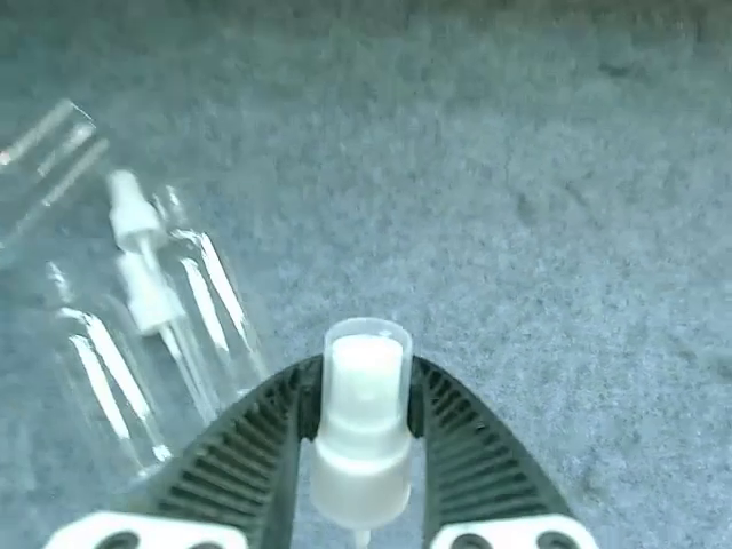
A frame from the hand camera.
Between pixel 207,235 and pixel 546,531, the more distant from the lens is pixel 207,235.
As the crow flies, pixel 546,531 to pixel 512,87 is 11 inches.
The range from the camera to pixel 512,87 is 12 inches.
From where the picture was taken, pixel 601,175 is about 12 inches away.
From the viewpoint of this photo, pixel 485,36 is 12 inches away.
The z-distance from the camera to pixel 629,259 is 12 inches.
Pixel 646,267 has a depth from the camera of 12 inches.
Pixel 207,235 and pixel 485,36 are 8 inches apart.
